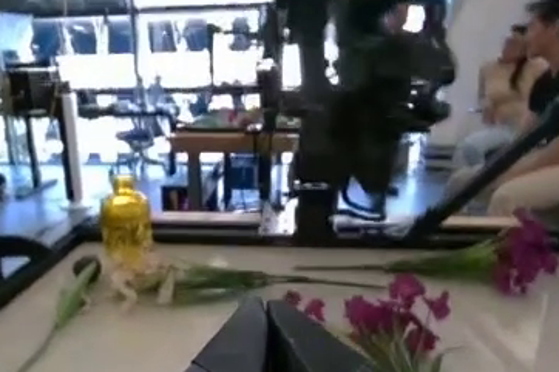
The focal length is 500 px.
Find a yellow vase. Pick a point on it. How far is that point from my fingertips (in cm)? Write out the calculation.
Where the fingertips would meet: pixel (264, 324), depth ≈ 11.0 cm
Yellow vase: pixel (125, 210), depth ≈ 65.8 cm
Ahead = object depth - fingertip depth = 65.8 - 11.0 = 54.8 cm
Right of the fingertips ≈ -13.1 cm
Down from the fingertips ≈ -5.4 cm
Total distance = √(ahead² + right² + down²) = √(54.8² + (-13.1)² + (-5.4)²) = 56.6 cm
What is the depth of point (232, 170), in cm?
344.8
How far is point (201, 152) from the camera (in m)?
2.046
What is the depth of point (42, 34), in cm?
428.8
